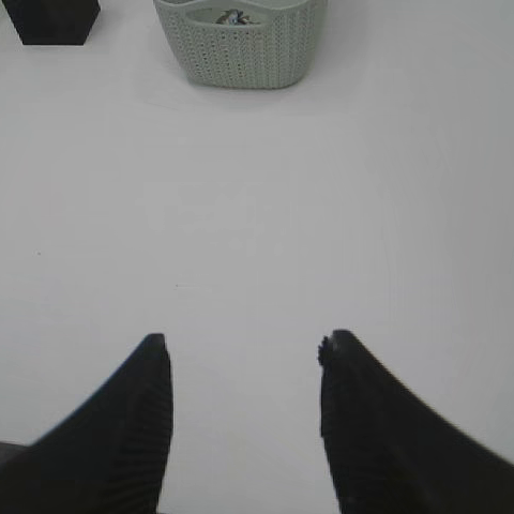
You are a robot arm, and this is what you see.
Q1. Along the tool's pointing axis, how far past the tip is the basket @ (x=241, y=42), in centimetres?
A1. About 38.5 cm, forward only.

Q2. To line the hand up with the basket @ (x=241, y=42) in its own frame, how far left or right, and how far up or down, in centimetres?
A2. Shift 0.5 cm to the right and 3.7 cm up.

